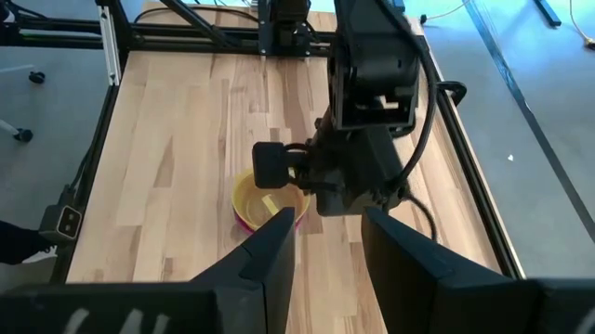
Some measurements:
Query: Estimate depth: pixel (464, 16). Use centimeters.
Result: 259.7cm
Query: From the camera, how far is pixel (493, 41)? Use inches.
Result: 97.8in
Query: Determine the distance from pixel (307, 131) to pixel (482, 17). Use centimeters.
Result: 283.4cm
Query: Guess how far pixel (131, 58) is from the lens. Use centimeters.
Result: 68.7cm
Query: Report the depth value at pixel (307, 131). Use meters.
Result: 0.647m
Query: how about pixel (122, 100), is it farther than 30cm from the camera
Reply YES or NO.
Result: YES
